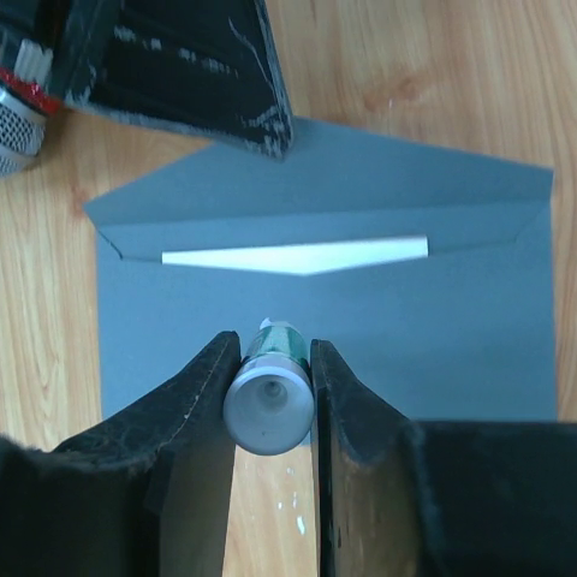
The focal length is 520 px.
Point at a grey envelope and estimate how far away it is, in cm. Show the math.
Location: (436, 321)
Edges: (98, 266), (551, 271)
Size in the image = √((551 − 98)² + (271 − 266)²) = 453 px
True size ≈ 22.0 cm
Distance = focal length × true size / size in the image = 520 × 22.0 / 453 = 25.3 cm
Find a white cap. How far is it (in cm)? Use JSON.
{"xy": [269, 399], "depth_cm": 11.2}
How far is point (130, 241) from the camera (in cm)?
26.6
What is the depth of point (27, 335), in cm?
27.9
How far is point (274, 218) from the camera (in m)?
0.251
